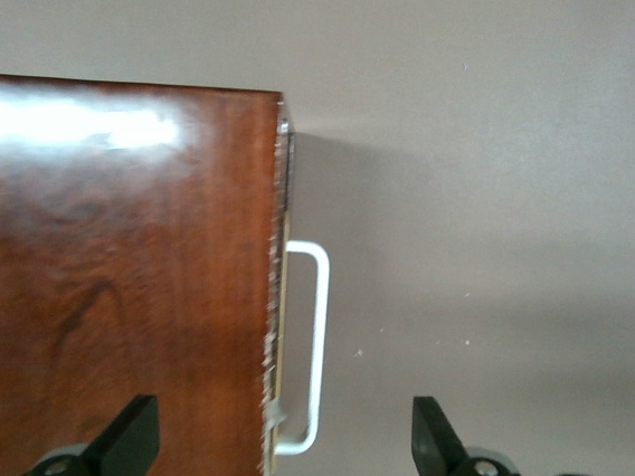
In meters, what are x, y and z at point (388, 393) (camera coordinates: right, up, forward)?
(0.082, -0.180, 0.493)

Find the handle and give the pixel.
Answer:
(318, 346)

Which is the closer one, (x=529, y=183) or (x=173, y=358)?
(x=173, y=358)

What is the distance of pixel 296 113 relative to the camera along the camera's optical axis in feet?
1.48

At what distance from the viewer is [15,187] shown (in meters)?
0.25

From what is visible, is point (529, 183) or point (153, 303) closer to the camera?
point (153, 303)

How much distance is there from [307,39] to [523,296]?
358 mm

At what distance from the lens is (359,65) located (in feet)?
1.46

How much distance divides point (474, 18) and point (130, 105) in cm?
36.0

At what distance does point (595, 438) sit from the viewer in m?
0.50

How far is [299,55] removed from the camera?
1.451 ft

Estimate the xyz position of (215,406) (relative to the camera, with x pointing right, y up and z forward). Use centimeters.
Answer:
(-6.4, -10.5, 26.5)

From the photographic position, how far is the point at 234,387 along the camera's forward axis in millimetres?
263

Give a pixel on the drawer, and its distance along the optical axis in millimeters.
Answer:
(273,317), 265 millimeters

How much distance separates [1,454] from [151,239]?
0.17m

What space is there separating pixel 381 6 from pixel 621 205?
1.080 feet

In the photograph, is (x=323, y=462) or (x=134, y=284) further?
(x=323, y=462)

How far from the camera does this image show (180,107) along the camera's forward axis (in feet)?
0.80

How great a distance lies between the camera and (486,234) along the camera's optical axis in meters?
0.47
